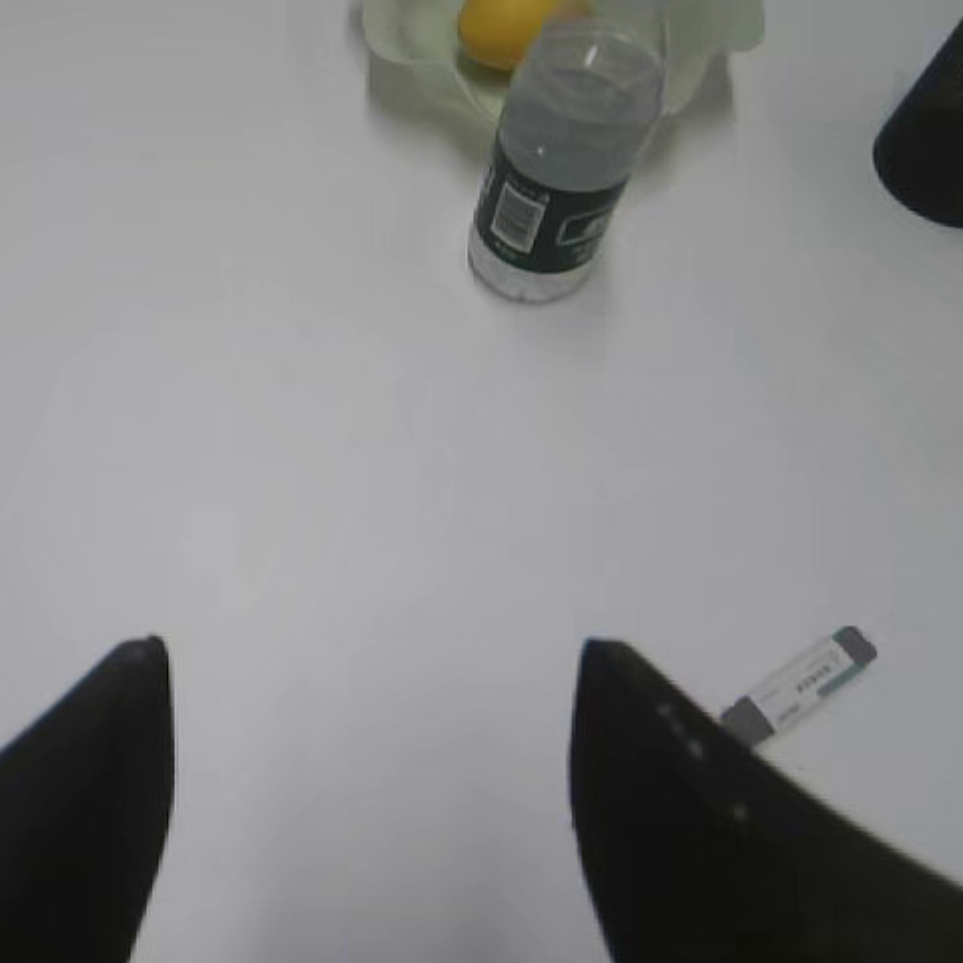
- tool tip to the bottle near [582, 105], distance please
Measure in cm.
- 30.2 cm
